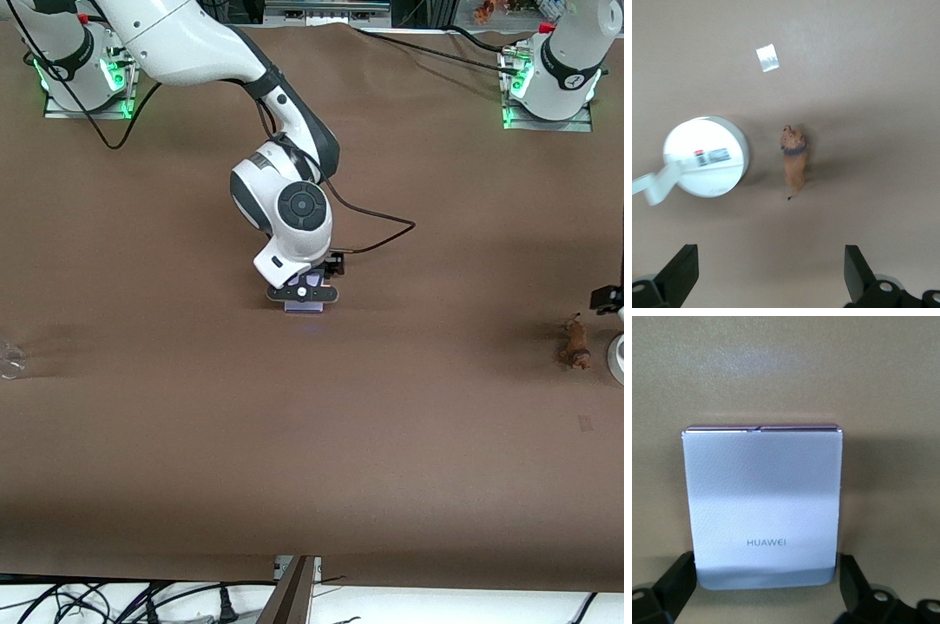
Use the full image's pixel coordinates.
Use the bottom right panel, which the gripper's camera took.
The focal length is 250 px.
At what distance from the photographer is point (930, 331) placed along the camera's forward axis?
0.119m

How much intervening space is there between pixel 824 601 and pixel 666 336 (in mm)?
171

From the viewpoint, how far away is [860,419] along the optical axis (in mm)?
129

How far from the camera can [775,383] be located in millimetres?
124

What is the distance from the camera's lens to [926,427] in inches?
5.12

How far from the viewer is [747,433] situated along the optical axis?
0.117m

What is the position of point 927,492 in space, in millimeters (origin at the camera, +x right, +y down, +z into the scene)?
(80, 12, 138)

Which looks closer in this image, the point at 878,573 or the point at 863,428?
the point at 863,428

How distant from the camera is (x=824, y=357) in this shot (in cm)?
12.1

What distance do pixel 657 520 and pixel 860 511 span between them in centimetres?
11.5

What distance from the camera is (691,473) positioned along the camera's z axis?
0.121 m

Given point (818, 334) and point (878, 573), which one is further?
point (878, 573)

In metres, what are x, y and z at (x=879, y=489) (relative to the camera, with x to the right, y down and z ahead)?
(0.052, 0.011, 0.138)

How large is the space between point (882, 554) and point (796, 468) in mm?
78

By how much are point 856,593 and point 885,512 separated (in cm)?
4.9

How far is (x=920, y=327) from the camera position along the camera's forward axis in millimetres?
119
